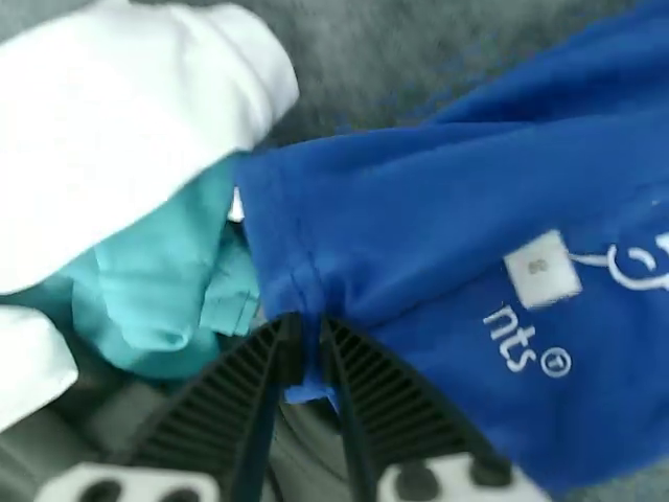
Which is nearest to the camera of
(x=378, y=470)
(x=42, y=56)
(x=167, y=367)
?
(x=378, y=470)

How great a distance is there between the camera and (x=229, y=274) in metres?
0.202

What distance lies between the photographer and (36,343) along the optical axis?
17.1cm

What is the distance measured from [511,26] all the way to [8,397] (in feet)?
0.808

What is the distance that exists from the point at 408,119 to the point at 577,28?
0.079 m

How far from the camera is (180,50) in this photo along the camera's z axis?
0.170m

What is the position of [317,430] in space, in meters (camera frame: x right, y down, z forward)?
(-0.007, 0.079, 0.210)

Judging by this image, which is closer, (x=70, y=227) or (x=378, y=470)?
(x=378, y=470)

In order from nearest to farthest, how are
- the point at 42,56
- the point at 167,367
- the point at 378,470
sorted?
the point at 378,470 < the point at 42,56 < the point at 167,367

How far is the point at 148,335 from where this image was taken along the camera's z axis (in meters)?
0.172

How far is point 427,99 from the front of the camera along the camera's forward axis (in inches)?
8.30

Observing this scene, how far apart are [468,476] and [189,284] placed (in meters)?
0.129

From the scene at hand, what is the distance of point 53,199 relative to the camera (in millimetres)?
161

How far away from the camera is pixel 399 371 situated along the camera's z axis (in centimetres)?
10.5

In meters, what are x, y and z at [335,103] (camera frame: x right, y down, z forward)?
(0.001, -0.068, 0.215)

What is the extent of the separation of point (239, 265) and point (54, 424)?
99mm

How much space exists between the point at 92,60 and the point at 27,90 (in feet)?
0.077

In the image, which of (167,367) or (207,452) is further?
(167,367)

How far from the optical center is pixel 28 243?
0.162 m

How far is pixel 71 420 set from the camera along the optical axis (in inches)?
7.82

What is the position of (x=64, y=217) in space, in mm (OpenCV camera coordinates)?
(-92, -12, 161)

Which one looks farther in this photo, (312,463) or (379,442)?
(312,463)
